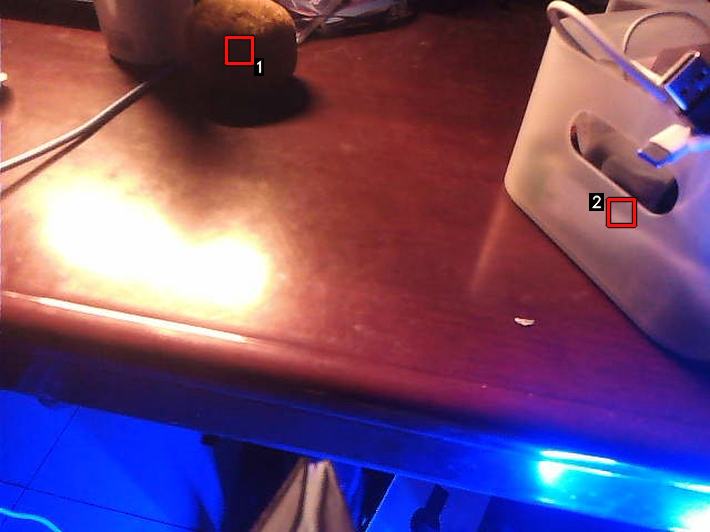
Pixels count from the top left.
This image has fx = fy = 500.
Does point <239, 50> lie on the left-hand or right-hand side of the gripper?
Left

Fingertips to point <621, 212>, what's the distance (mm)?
171 millimeters

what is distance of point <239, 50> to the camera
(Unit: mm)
310 millimeters

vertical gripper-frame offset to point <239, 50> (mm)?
46 millimeters up

